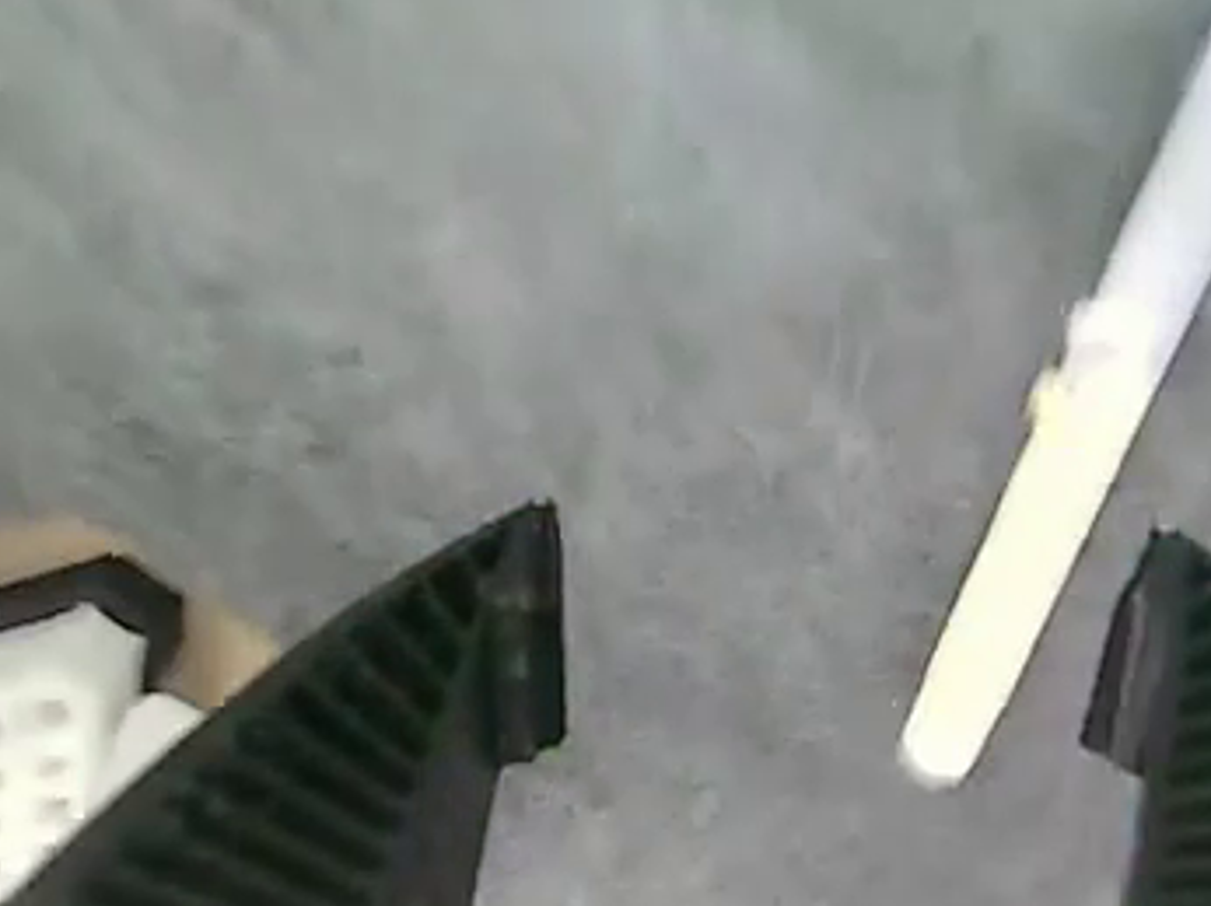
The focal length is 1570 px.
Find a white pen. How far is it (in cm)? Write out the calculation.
Pixel: (1167, 278)
Edge pixels: (1105, 270), (1196, 314)
Span in pixels = sqrt((1196 - 1105)^2 + (314 - 270)^2) = 101 px
Actual span: about 1.3 cm
Distance from the camera = focal length * actual span / span in pixels = 1570 * 1.3 / 101 = 20.2 cm
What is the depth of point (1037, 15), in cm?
19.3
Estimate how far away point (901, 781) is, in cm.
24.3
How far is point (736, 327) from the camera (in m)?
0.210
